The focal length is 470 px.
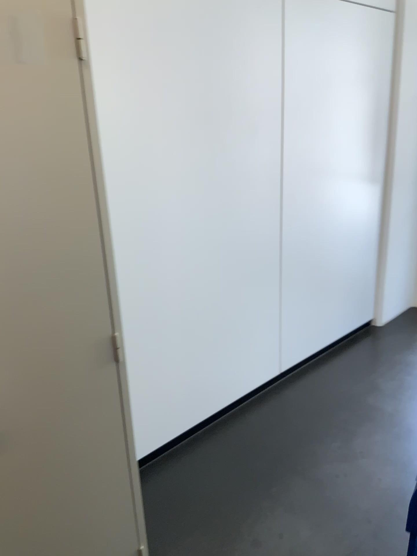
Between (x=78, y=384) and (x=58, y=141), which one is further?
(x=78, y=384)

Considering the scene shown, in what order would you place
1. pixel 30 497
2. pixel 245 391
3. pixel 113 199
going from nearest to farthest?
pixel 30 497, pixel 113 199, pixel 245 391

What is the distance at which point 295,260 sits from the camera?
9.00 ft

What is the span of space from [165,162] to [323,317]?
168 centimetres

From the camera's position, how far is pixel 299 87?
2.46 m

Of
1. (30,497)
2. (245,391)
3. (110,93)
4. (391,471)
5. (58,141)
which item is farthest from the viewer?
(245,391)

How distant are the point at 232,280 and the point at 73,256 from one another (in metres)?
1.30

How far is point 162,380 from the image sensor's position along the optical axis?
220 cm

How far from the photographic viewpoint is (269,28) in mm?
2201

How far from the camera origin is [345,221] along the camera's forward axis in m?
3.05

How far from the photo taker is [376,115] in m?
3.09

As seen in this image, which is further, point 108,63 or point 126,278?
point 126,278

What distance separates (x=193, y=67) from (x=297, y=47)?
2.37 feet

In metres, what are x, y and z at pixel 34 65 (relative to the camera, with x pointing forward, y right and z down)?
(1.03, -0.38, -0.46)

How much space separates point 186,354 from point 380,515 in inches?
42.0

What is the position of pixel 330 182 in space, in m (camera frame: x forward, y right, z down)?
(2.84, 0.75, -0.54)

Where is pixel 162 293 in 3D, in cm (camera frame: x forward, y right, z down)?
(209, -20, 10)

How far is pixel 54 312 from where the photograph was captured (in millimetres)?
1188

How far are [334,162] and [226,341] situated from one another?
128cm

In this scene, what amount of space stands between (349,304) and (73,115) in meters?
2.65

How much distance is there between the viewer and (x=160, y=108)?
1.88 metres

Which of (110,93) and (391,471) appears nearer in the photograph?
(110,93)

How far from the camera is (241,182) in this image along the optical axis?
2295 mm
